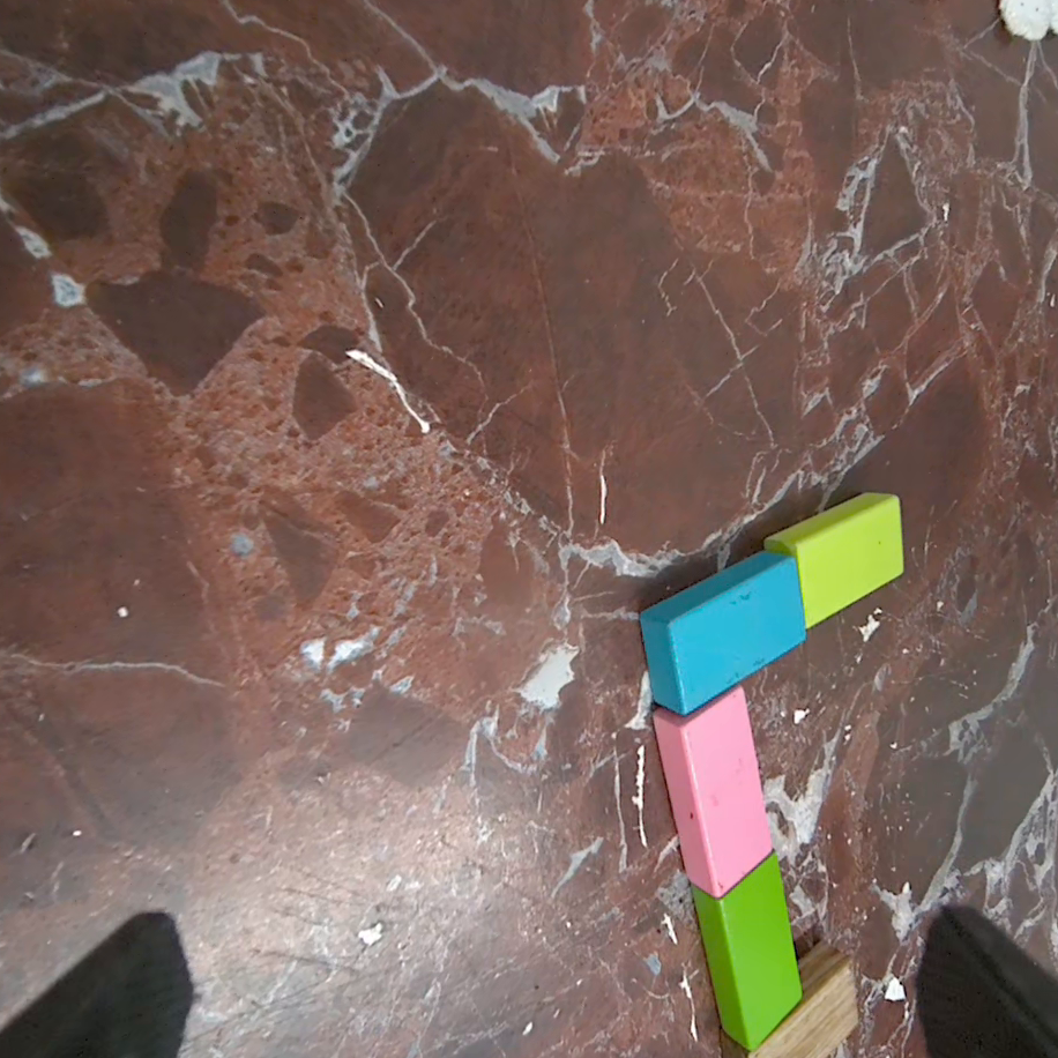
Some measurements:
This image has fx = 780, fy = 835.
gripper opening for the light blue block at pixel (715,632): 3 centimetres.
the pink block at pixel (708,752) end-to-end length: 6 centimetres.
